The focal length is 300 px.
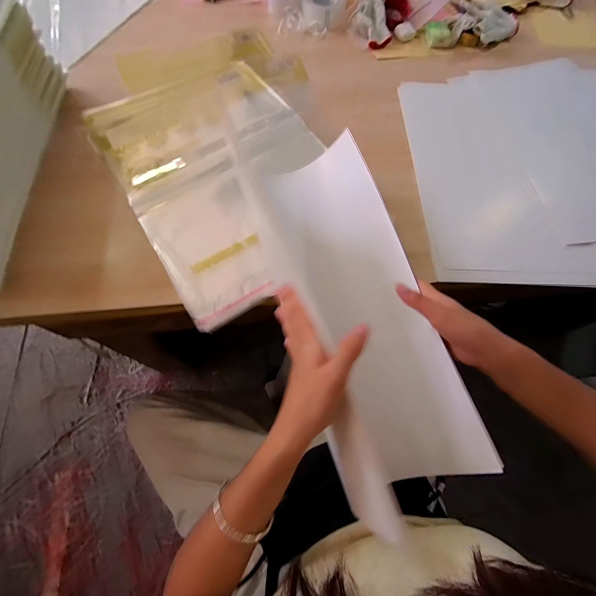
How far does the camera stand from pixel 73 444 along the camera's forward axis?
1006 millimetres

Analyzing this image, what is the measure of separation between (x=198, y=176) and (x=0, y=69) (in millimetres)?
362

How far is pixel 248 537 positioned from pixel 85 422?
42.15 inches

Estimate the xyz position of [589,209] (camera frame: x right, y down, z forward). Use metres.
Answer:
(0.789, -0.239, 0.801)

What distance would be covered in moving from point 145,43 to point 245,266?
0.747 m

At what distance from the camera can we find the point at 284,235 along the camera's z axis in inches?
20.28

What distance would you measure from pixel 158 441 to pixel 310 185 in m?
0.541

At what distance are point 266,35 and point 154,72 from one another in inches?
12.47

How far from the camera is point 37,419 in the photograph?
1.035m

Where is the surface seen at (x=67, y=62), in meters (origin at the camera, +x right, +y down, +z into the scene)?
(-0.557, -0.569, 0.718)

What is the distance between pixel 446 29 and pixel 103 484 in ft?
5.555

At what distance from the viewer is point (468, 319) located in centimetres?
30.2

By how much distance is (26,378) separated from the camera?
1.100 m

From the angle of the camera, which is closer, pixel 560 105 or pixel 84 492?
pixel 560 105

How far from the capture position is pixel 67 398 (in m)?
1.073

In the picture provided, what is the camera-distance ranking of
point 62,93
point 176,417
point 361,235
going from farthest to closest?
point 62,93 → point 176,417 → point 361,235

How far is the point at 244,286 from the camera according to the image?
19.22 inches

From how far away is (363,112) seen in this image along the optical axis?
0.684 m

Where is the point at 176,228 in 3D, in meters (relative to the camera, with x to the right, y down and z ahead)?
(-0.216, -0.124, 0.526)

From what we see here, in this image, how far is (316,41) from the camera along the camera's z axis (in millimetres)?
782

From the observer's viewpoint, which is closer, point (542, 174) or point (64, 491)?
point (542, 174)

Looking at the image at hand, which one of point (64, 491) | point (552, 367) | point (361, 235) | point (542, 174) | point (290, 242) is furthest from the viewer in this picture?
point (64, 491)

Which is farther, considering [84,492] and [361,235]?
[84,492]
